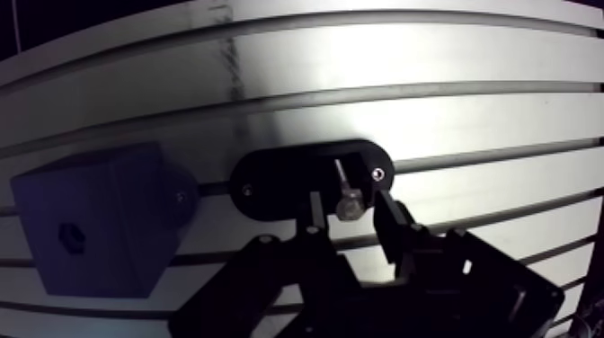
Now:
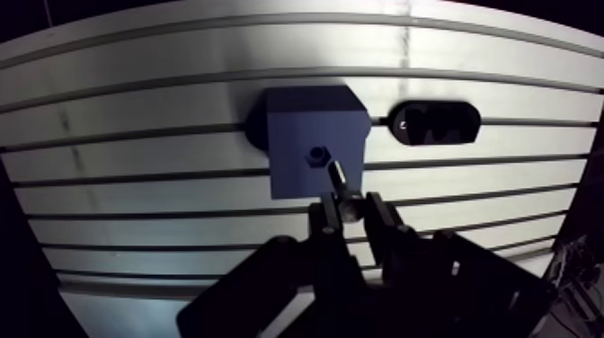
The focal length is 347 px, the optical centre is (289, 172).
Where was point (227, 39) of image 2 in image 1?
[29, 100]
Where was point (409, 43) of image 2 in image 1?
[237, 62]
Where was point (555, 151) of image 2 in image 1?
[549, 194]
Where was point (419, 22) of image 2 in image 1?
[250, 28]
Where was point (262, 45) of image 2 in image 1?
[59, 101]
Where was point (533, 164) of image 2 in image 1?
[515, 222]
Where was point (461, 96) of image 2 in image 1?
[352, 130]
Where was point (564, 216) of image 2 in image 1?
[580, 286]
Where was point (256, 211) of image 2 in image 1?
[102, 314]
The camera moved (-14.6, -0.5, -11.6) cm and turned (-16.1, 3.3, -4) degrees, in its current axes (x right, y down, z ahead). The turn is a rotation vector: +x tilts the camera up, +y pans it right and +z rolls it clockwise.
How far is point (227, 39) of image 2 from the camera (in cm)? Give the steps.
In image 1: (29, 100)
Lens distortion: too large to triangulate
Depth by eye ≈ 28.1 cm
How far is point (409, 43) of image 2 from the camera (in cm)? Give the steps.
In image 1: (237, 62)
Lens distortion: too large to triangulate
Depth by eye ≈ 29.0 cm
